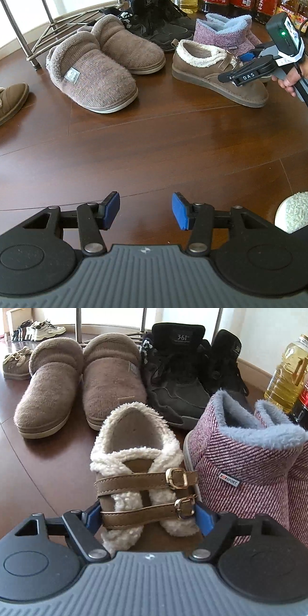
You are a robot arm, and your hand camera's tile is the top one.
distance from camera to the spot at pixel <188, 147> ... 0.308 m
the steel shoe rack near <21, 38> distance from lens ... 0.346 m
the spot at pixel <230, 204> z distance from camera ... 0.261 m
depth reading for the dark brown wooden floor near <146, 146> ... 0.312 m
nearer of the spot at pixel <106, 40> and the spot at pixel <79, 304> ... the spot at pixel <79, 304>
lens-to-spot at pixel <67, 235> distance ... 0.243 m
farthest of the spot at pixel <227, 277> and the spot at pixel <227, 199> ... the spot at pixel <227, 199>
